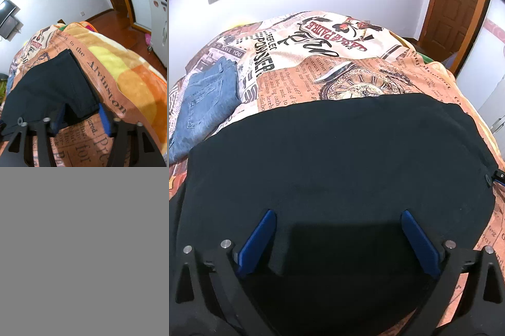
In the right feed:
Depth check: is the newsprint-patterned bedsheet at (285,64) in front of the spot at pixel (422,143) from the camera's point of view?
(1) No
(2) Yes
1
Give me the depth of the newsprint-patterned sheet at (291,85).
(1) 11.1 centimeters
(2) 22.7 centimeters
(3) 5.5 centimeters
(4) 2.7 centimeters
2
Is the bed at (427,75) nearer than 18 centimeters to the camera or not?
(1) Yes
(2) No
2
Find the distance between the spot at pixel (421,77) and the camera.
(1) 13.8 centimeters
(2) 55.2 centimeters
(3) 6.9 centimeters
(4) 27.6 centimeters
4
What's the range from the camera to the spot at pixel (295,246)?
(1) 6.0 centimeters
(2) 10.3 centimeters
2
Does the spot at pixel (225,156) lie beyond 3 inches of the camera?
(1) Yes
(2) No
1
